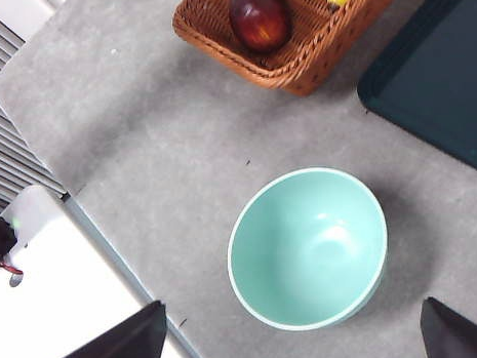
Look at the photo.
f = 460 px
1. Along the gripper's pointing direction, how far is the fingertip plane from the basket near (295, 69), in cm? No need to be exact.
Around 30 cm to go.
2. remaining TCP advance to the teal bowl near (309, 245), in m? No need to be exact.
0.23 m or so.
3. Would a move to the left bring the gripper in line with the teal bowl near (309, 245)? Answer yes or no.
no
